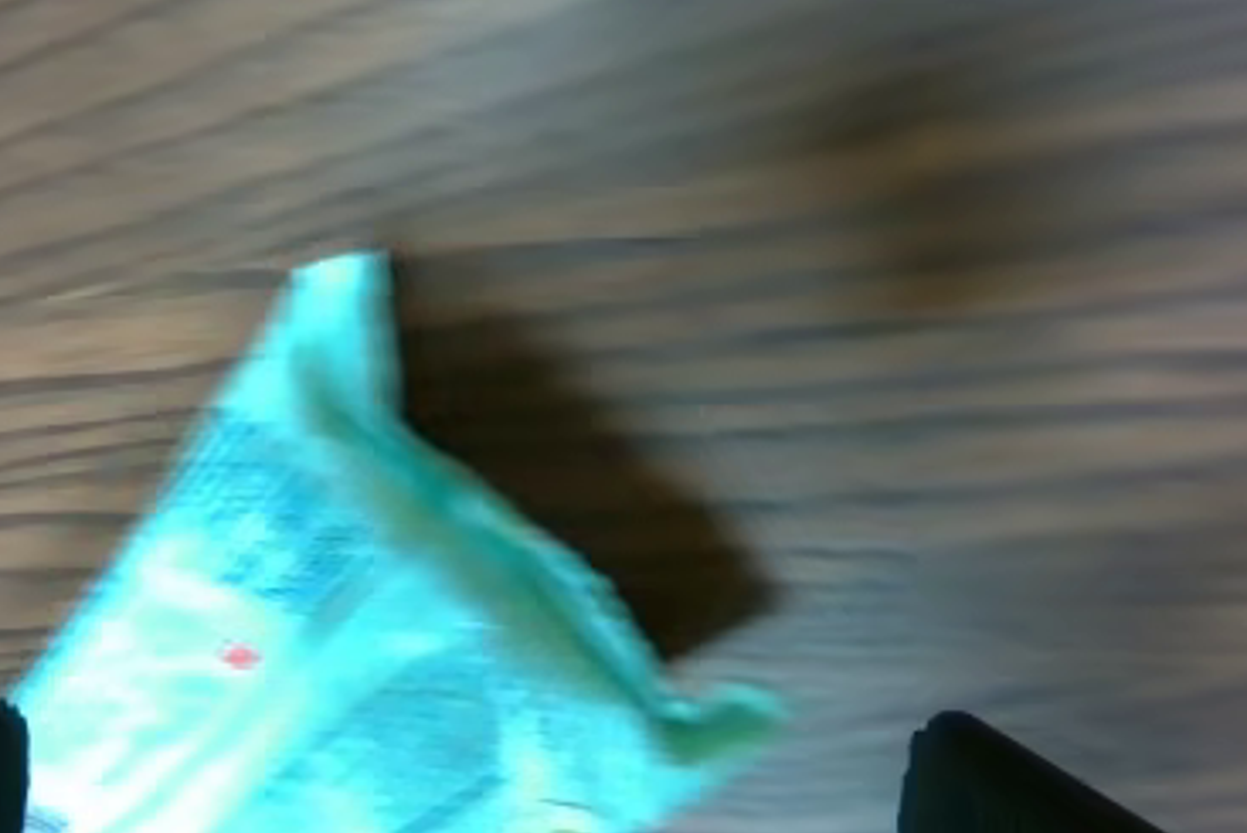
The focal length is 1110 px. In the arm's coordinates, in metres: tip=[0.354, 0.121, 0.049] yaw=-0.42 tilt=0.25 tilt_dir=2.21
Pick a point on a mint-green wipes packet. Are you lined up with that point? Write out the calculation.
Mint-green wipes packet: at (351, 705)
Going straight down, the gripper lands at: (541, 566)
Error right in the image ~ -0.023 m
Error up in the image ~ -0.020 m
Image right, in the arm's axes = (cos(yaw), sin(yaw)) = (cos(-0.42), sin(-0.42)) = (0.913, -0.408)
Image up, in the arm's axes = (-sin(yaw), cos(yaw)) = (0.408, 0.913)
Move = error right * image right + error up * image up = -0.023 * (0.913, -0.408) + (-0.020) * (0.408, 0.913) = (-0.029, -0.009) m
New position = tip + move = (0.354, 0.121) + (-0.029, -0.009) = (0.325, 0.112) m
Distance to move = sqrt((-0.029)**2 + (-0.009)**2) = 0.030 m
Lined up (within 0.02 m)? 0.030 >= 0.02, so no
